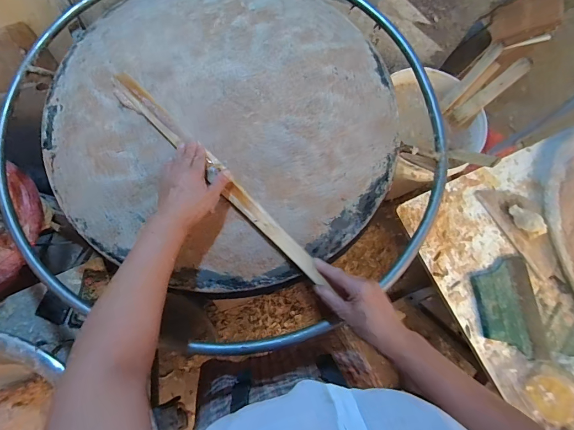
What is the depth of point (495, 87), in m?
0.781
